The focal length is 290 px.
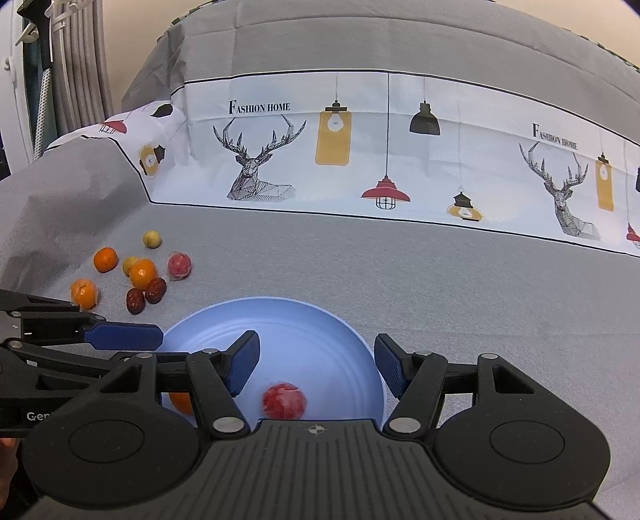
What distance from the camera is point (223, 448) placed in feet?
0.161

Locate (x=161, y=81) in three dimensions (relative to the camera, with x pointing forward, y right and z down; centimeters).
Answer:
(60.1, -40.8, -49.1)

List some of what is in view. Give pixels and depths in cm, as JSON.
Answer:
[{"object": "wrapped red fruit", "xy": [284, 401], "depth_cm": 19.1}, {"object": "blue plate", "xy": [320, 332], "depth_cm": 26.1}]

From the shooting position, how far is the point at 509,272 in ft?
1.097

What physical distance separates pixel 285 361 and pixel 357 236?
21.7 cm

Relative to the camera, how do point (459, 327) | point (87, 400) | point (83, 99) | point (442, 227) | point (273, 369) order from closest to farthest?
point (87, 400) < point (273, 369) < point (459, 327) < point (442, 227) < point (83, 99)

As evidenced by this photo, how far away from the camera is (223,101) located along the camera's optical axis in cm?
52.6

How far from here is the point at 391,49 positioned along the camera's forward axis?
44.3cm

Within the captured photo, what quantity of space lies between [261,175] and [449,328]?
417 millimetres

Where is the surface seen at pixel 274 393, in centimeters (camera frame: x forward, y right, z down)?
(19.8, -2.9, 8.8)

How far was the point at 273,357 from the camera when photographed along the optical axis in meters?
0.250

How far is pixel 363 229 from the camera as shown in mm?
418

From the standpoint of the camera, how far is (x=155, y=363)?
81 mm

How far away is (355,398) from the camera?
213mm

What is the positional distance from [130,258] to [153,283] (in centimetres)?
6.8

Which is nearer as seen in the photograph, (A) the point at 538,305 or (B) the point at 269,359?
(B) the point at 269,359

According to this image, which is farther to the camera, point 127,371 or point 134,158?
point 134,158

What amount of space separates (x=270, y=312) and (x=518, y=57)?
655 millimetres
